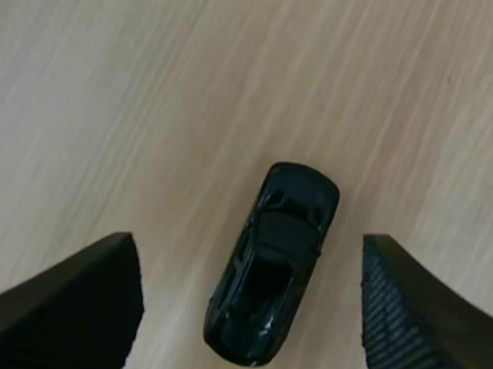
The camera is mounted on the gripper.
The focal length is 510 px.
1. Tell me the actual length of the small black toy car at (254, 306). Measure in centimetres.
6.7 cm
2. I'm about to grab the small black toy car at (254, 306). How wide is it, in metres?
0.026 m
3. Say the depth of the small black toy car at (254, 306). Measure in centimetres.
16.5 cm
